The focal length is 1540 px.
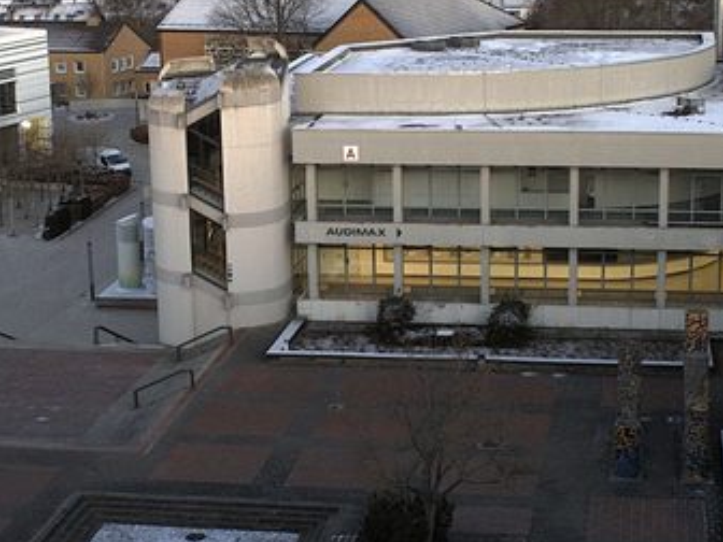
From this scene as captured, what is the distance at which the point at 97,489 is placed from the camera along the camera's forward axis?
26.8 meters

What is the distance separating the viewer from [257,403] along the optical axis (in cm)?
3107

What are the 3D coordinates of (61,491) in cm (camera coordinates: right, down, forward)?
(-525, 386, 2672)

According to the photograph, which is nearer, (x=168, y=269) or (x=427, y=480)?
(x=427, y=480)

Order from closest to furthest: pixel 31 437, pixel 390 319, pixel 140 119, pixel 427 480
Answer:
1. pixel 427 480
2. pixel 31 437
3. pixel 390 319
4. pixel 140 119

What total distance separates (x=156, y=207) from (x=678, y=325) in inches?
488

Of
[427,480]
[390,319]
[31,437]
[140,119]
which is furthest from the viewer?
[140,119]

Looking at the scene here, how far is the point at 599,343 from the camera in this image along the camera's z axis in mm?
34687

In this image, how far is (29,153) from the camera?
5882 centimetres

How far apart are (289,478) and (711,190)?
13001mm

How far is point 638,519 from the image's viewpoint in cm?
2500

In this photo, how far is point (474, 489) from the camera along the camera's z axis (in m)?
26.3

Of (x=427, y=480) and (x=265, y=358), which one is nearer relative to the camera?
(x=427, y=480)

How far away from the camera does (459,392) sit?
27.9 meters

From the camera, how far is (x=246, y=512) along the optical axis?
25.7 metres

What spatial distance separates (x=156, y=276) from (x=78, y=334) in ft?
8.17

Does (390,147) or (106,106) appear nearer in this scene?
(390,147)

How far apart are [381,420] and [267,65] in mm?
10640

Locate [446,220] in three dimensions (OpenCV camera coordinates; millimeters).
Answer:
(1953, -1165, 35779)

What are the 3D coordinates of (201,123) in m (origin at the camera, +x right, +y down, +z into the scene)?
(-3.74, -3.44, 35.92)

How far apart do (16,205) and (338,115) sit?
2080 centimetres

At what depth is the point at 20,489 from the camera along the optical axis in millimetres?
26878

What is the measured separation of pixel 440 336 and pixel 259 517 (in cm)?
1038
